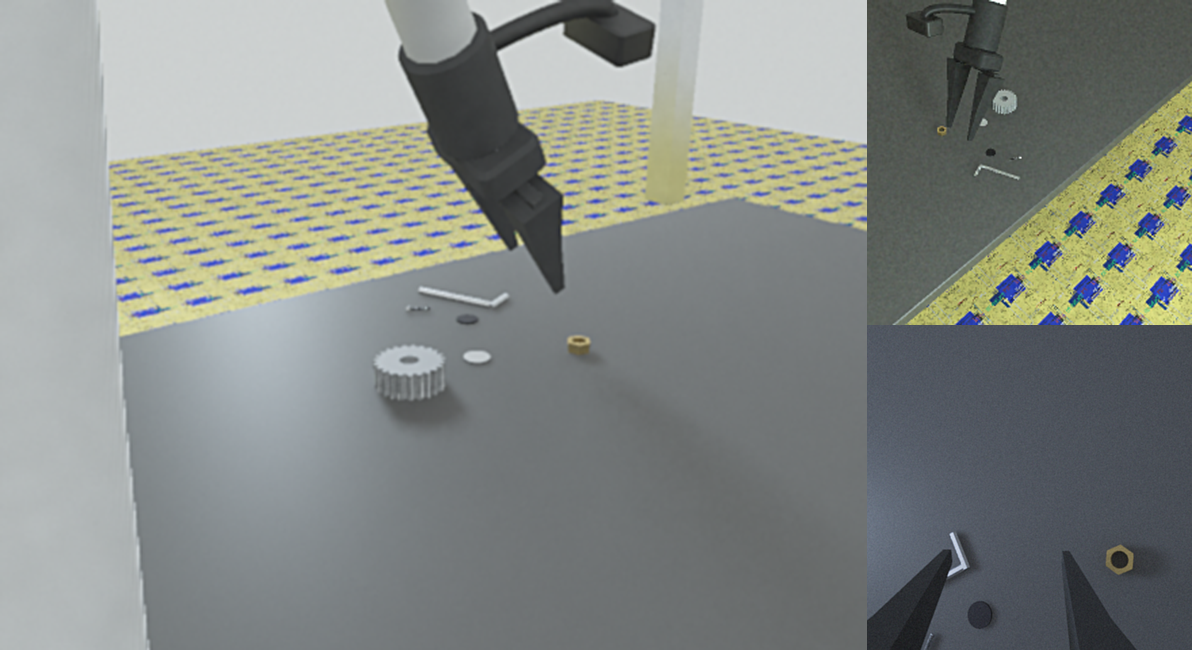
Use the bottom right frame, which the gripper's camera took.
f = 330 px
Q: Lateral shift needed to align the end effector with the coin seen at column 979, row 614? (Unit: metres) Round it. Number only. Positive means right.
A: -0.02
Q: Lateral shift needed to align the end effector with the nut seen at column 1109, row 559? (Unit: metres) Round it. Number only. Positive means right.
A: 0.06
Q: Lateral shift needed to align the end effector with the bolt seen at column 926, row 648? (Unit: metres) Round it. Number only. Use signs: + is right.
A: -0.06
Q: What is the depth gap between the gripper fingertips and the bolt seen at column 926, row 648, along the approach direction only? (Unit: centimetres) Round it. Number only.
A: 2
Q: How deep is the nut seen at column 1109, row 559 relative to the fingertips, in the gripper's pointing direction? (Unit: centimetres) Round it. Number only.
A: 2
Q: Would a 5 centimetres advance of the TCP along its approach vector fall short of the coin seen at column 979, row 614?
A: Nope.
